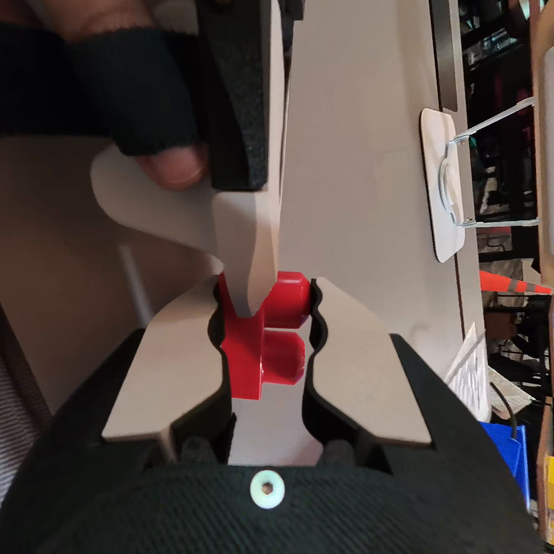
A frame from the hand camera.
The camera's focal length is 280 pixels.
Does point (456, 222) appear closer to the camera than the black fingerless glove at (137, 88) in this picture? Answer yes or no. No
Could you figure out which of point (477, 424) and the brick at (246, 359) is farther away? The brick at (246, 359)
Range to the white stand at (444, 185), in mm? 454 mm
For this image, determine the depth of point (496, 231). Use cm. 288.8 cm
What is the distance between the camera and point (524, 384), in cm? 396.4 cm
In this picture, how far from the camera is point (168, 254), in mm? 151 mm
